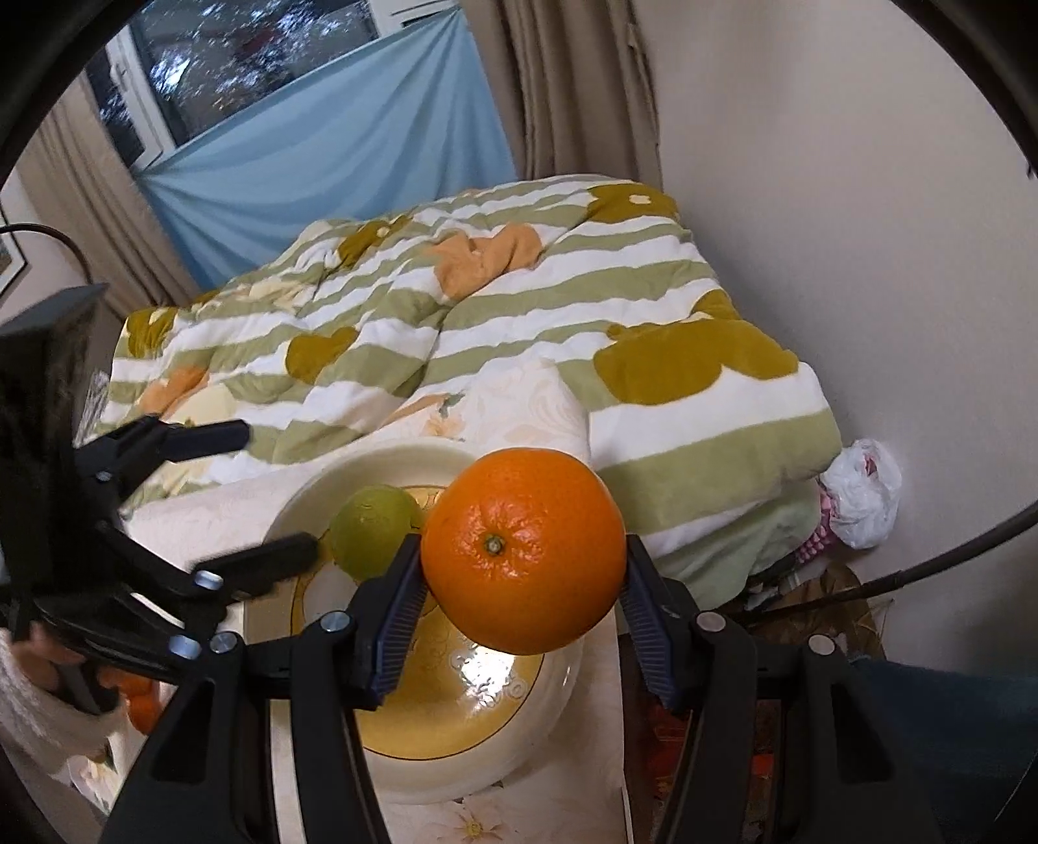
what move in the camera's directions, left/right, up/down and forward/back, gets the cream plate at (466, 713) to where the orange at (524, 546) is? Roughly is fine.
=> 3 cm right, 11 cm up and 8 cm back
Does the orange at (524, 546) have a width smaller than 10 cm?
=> Yes
